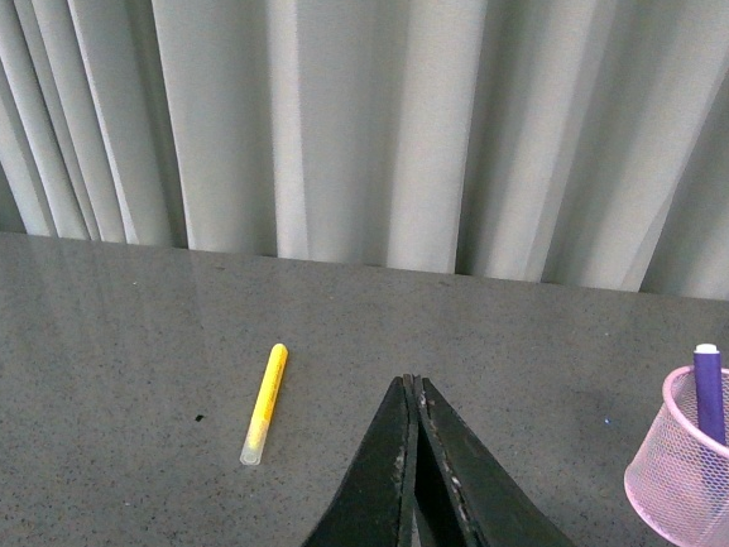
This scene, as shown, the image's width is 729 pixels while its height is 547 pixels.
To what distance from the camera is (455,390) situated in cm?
46.0

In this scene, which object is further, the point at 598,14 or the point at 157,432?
the point at 598,14

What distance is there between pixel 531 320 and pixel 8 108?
65.4cm

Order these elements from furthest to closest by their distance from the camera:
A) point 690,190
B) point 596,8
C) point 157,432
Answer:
point 690,190 > point 596,8 > point 157,432

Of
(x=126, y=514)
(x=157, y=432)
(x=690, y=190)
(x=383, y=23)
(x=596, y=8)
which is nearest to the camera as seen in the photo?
(x=126, y=514)

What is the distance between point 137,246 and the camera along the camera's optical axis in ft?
2.206

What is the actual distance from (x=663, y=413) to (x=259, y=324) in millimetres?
373

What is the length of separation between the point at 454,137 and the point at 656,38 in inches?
8.53

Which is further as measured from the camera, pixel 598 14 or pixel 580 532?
pixel 598 14

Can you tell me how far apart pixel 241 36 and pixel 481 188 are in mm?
325

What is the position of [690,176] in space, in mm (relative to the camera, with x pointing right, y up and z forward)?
(368, 110, 573)

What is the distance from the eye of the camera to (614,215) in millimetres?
597

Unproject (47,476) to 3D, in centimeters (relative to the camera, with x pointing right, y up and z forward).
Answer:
(-23.2, -14.9, 35.7)

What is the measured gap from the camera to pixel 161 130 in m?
0.633

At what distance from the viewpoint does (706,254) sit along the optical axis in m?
0.617

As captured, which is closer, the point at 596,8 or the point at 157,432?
the point at 157,432

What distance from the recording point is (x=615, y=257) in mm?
615

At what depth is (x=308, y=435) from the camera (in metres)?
0.405

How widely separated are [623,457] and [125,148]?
2.009 feet

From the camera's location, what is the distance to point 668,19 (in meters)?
0.496

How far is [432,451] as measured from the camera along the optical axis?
7.5 centimetres

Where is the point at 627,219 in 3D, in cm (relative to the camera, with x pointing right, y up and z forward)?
(30.4, 6.3, 58.7)

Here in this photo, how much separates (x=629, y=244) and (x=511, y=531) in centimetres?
61.6
